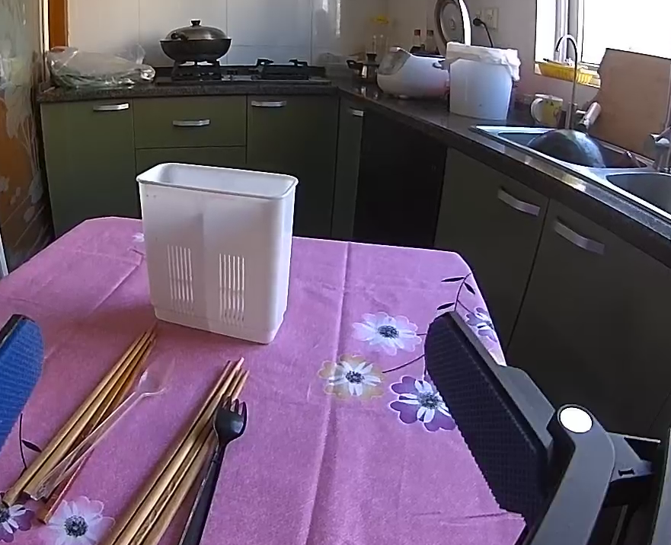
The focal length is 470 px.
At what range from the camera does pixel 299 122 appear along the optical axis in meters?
1.901

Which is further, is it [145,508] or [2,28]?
[2,28]

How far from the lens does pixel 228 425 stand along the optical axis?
342 mm

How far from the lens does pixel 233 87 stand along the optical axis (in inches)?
68.73

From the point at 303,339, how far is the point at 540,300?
593mm

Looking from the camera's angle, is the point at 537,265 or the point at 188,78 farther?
the point at 188,78

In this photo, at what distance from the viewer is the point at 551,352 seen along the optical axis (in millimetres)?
845

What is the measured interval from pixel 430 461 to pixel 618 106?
1218 millimetres

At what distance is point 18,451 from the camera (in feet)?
0.936

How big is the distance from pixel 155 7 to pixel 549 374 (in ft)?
7.397

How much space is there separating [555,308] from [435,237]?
0.508 metres

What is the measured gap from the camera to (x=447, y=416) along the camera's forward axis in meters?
0.392

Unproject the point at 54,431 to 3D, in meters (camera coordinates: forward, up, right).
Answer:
(0.313, -0.138, -0.213)

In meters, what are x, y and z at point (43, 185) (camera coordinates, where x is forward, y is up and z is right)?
(1.706, 0.347, -1.240)

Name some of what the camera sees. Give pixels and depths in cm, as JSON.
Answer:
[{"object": "purple tablecloth", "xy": [308, 490], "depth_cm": 31.4}]

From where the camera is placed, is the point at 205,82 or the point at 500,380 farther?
the point at 205,82

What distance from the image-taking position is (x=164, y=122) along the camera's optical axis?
1.729 m

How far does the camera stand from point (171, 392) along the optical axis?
1.257 ft
